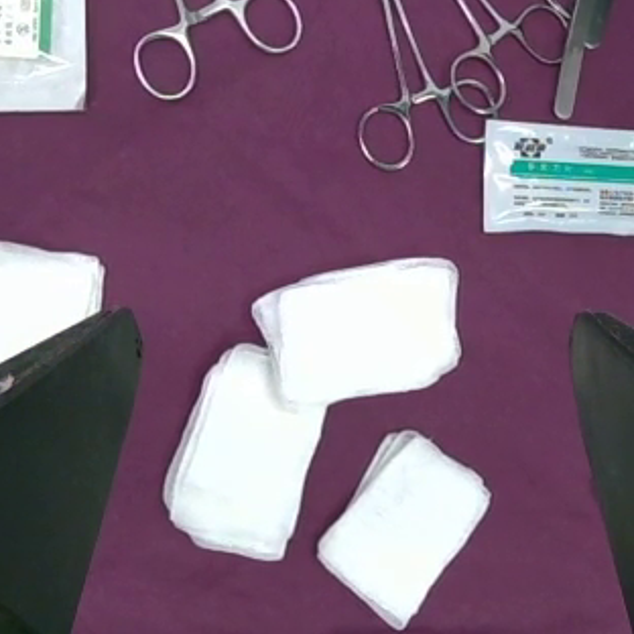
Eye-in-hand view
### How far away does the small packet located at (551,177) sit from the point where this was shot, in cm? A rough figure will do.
35

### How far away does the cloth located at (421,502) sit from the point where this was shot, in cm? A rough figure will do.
33

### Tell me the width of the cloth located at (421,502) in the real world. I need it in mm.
51

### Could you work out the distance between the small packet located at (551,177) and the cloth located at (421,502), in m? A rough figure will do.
0.15

